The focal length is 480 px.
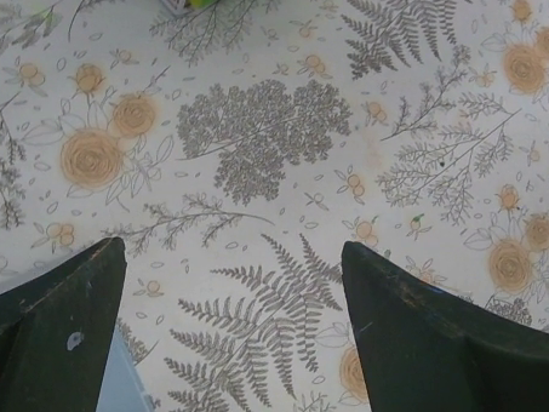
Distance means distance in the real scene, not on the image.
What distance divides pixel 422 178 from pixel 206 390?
0.222 m

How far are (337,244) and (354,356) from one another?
0.260 feet

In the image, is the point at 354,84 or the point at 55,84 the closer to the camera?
the point at 55,84

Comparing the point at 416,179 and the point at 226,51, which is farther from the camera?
the point at 416,179

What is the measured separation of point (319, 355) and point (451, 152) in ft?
0.626

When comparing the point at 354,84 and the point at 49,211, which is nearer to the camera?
the point at 49,211

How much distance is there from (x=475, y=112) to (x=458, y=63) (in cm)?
4.3

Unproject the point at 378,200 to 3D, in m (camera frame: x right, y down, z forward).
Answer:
(0.077, -0.004, 0.363)

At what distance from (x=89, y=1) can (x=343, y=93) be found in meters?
0.196

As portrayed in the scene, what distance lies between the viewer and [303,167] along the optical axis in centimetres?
34.8

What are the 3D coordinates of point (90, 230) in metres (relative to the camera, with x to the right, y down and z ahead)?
(-0.118, 0.016, 0.297)

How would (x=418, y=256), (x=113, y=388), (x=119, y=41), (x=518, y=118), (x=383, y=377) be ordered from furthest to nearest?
(x=518, y=118), (x=418, y=256), (x=119, y=41), (x=113, y=388), (x=383, y=377)

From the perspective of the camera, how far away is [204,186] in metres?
0.324

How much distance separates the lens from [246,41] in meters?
0.348

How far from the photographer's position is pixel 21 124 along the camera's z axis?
293mm

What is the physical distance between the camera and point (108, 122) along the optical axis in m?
0.310

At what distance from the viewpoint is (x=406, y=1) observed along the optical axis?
15.60 inches

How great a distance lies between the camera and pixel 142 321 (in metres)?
0.299

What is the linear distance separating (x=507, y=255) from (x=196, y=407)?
26.5 centimetres

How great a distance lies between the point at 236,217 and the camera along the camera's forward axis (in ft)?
1.075

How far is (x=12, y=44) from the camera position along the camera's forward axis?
29.7cm

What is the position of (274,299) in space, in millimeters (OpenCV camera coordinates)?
(0, 64, 328)

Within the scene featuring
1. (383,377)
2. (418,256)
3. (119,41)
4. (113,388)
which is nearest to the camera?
(383,377)
